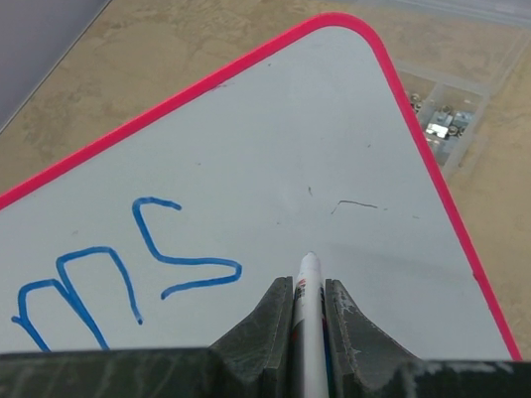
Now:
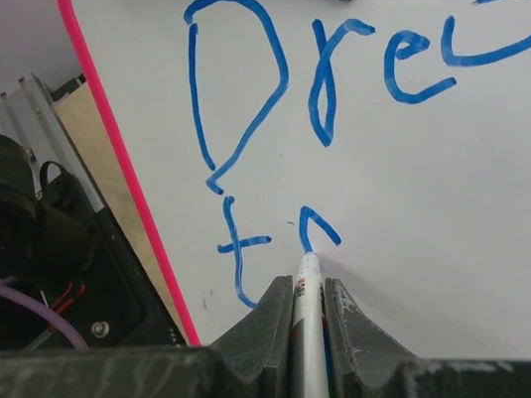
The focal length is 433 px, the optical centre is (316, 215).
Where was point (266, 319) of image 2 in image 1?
on the gripper
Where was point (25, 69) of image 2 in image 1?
out of view
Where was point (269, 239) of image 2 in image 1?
out of view
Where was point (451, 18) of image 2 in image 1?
out of view
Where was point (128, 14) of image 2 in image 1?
out of view
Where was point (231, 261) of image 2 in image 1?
out of view
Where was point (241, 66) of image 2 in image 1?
out of view
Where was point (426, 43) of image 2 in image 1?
out of view
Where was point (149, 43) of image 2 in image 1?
out of view
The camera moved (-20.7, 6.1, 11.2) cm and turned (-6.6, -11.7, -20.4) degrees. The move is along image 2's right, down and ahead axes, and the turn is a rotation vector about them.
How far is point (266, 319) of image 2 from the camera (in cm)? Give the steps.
Same point in image 1: it moves with the camera, so can't triangulate
Estimated depth ~ 10.2 cm
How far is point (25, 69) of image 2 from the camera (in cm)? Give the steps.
Same point in image 1: out of view, so can't triangulate
Estimated depth ~ 54.2 cm
